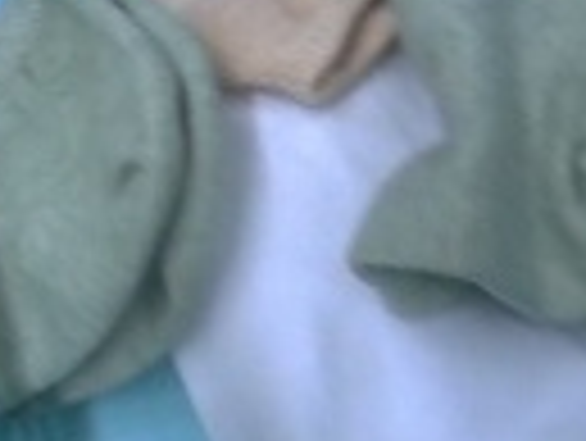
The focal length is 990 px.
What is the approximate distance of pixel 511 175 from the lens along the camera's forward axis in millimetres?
173

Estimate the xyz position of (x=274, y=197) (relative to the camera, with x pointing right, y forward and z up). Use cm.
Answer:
(-0.4, 19.2, 0.4)

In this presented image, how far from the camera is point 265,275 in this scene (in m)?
0.18

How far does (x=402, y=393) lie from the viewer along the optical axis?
178mm

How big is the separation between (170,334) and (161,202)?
2.5 centimetres

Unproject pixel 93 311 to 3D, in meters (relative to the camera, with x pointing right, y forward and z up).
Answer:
(-0.036, 0.176, -0.017)

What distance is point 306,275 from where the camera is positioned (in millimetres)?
185

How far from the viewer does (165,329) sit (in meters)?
0.18

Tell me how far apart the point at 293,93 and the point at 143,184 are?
40 millimetres

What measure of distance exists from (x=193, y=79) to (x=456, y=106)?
4.7 centimetres

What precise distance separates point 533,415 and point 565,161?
45 millimetres

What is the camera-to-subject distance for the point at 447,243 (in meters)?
0.16

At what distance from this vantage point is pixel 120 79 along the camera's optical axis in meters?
0.18

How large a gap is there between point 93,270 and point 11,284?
0.02 meters

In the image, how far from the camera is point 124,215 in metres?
0.17

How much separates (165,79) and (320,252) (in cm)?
4.2

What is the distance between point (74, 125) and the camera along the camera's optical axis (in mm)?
185

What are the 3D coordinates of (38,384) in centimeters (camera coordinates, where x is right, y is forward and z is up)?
(-4.8, 18.2, -3.1)
